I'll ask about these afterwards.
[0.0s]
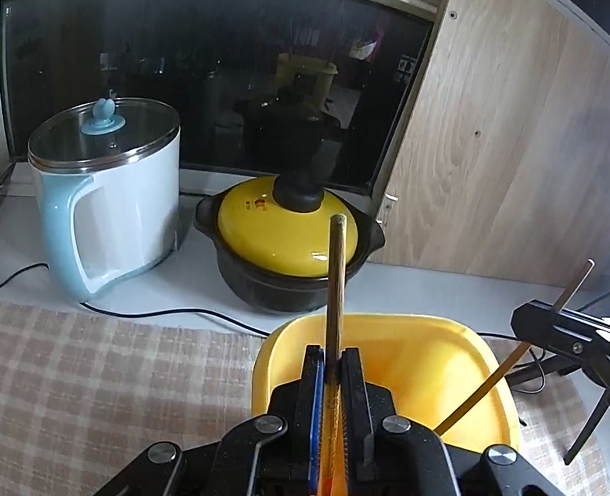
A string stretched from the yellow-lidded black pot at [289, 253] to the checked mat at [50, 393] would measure 10.2 inches.
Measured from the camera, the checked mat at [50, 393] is 8.8 inches away.
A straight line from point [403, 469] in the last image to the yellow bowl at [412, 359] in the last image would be 6.5 inches long.
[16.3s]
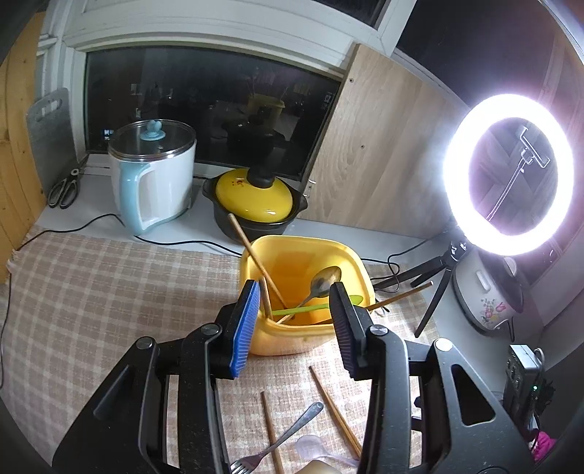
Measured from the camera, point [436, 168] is 19.6 inches away.
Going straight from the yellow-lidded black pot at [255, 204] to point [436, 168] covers 19.0 inches.
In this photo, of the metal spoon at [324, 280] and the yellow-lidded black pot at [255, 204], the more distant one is the yellow-lidded black pot.
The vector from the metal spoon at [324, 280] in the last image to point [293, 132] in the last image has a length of 14.6 inches.
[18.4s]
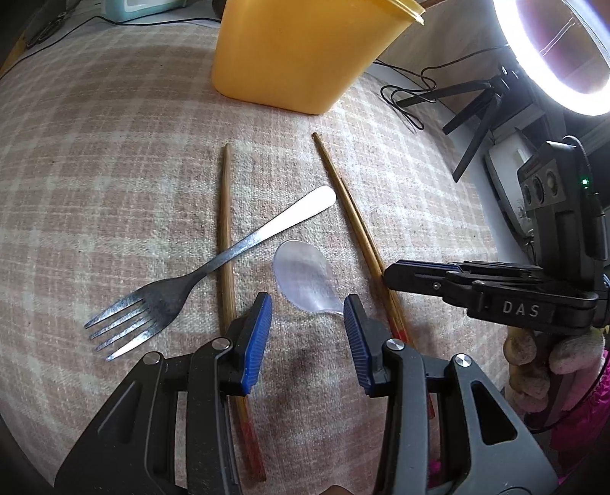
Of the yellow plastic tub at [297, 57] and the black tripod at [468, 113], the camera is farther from the black tripod.
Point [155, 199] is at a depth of 4.6 inches.
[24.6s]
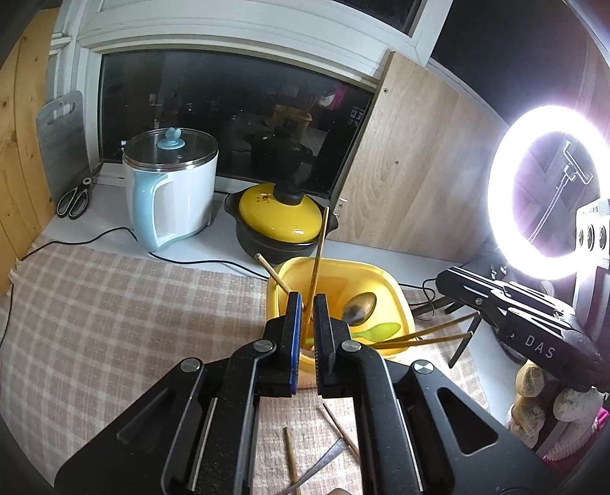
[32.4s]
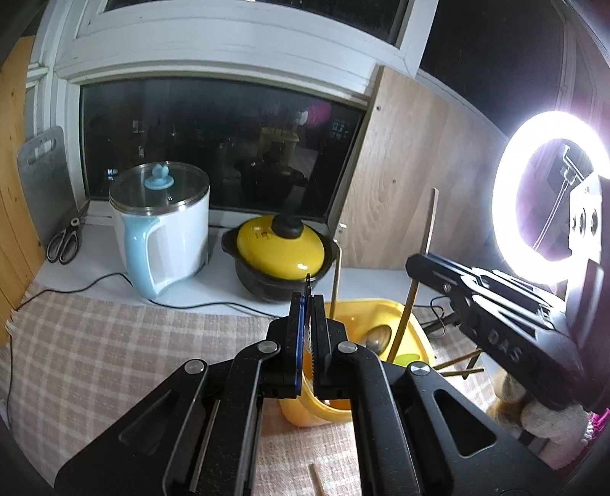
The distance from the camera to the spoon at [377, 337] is 9.8 inches.
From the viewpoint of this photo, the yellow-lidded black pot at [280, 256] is 13.2 inches away.
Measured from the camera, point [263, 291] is 13.8 inches away.
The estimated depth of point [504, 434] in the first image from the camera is 5.9 inches.
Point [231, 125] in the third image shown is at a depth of 6.1 inches.
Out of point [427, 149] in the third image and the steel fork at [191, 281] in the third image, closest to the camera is the steel fork at [191, 281] in the third image.
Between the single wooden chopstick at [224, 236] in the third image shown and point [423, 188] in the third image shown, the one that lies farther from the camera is point [423, 188] in the third image shown.
